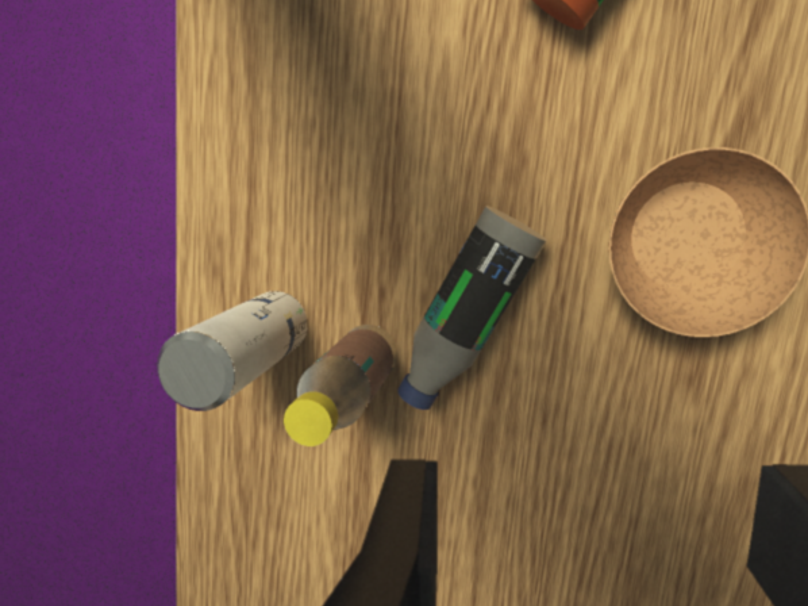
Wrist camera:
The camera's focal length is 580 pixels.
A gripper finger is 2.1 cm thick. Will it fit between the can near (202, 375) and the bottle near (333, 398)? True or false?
True.
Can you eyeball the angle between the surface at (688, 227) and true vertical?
90°.
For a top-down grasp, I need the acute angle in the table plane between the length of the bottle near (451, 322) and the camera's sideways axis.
62°.
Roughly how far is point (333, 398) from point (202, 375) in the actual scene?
8.3 cm.
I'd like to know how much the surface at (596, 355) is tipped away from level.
0°.
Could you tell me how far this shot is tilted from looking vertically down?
18°.
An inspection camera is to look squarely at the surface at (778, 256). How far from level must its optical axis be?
24°.
